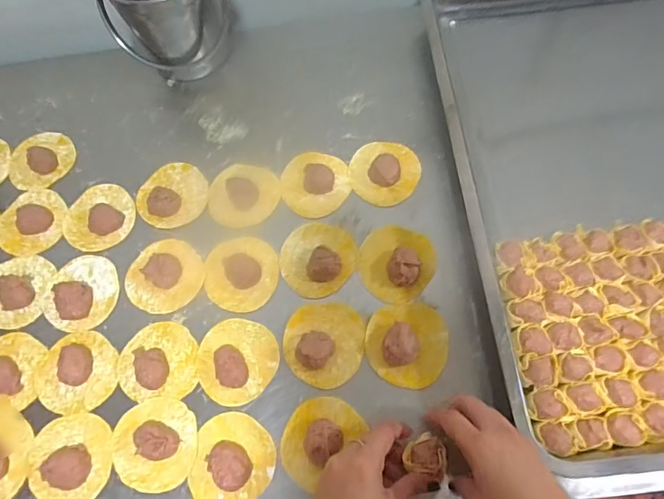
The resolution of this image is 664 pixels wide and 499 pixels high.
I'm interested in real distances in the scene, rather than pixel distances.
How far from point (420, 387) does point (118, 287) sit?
0.335 meters

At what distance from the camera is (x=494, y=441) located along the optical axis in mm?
345

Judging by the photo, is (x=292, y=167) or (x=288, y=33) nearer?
(x=292, y=167)

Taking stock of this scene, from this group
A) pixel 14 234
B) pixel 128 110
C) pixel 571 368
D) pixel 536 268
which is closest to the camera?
pixel 571 368

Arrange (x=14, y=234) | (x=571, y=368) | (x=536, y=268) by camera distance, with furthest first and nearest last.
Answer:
(x=14, y=234) → (x=536, y=268) → (x=571, y=368)

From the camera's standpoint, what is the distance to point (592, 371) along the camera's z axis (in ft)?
1.354

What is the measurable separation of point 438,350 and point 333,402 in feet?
0.372

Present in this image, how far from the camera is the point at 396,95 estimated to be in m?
0.580

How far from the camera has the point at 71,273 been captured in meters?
0.520

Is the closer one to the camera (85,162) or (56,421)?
(56,421)

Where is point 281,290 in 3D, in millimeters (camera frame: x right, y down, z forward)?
(-53, 43, 494)

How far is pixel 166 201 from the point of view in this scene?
0.527 meters

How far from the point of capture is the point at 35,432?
1.489 feet

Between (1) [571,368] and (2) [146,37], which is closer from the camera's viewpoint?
(1) [571,368]

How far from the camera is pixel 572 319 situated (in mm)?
430

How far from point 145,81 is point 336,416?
19.32 inches

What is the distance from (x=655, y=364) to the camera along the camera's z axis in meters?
0.408

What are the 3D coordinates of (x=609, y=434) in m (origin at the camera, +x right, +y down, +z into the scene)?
(0.232, 0.154, 0.392)

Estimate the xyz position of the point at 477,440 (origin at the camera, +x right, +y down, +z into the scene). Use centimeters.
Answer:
(10.8, 14.2, 34.8)

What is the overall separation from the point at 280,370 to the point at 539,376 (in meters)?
0.238

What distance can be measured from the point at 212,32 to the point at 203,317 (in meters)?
0.359

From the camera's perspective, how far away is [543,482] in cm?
32.0

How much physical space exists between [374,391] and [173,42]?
455 millimetres
